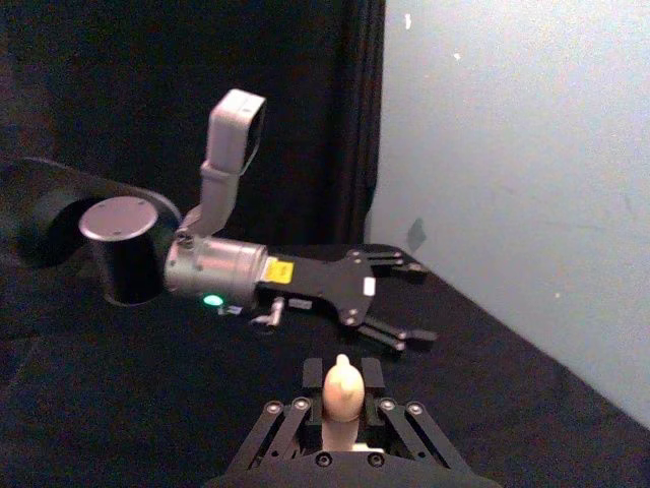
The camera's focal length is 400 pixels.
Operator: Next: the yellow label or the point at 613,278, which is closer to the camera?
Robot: The yellow label
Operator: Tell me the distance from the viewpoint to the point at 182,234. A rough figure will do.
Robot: 31cm
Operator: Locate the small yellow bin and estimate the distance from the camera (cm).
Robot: Not in this picture
